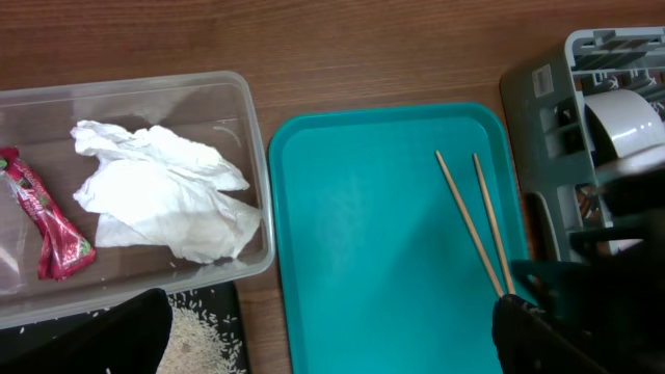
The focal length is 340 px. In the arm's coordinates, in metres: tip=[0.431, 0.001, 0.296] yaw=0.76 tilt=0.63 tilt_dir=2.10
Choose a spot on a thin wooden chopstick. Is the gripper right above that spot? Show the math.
Thin wooden chopstick: at (442, 162)
Where the gripper would land: (288, 256)
Gap right in the picture ~ 0.192 m
Gap up in the picture ~ 0.118 m
Picture right, in the arm's axes = (cos(yaw), sin(yaw)) = (cos(0.76), sin(0.76)) = (0.725, 0.689)
Picture up, in the arm's axes = (-sin(yaw), cos(yaw)) = (-0.689, 0.725)
Move = gap right * picture right + gap up * picture up = 0.192 * (0.725, 0.689) + 0.118 * (-0.689, 0.725) = (0.058, 0.218) m
New position = tip + move = (0.431, 0.001) + (0.058, 0.218) = (0.489, 0.219) m
Distance to move = sqrt(0.058**2 + 0.218**2) = 0.226 m
Lined up (within 0.02 m)? 0.226 >= 0.02, so no
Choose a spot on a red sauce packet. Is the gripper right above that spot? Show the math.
Red sauce packet: at (68, 250)
Where the gripper would land: (288, 256)
Gap right in the picture ~ -0.219 m
Gap up in the picture ~ 0.006 m
Picture right, in the arm's axes = (cos(yaw), sin(yaw)) = (cos(0.76), sin(0.76)) = (0.725, 0.689)
Picture up, in the arm's axes = (-sin(yaw), cos(yaw)) = (-0.689, 0.725)
Move = gap right * picture right + gap up * picture up = -0.219 * (0.725, 0.689) + 0.006 * (-0.689, 0.725) = (-0.163, -0.147) m
New position = tip + move = (0.431, 0.001) + (-0.163, -0.147) = (0.268, -0.146) m
Distance to move = sqrt((-0.163)**2 + (-0.147)**2) = 0.219 m
Lined up (within 0.02 m)? 0.219 >= 0.02, so no
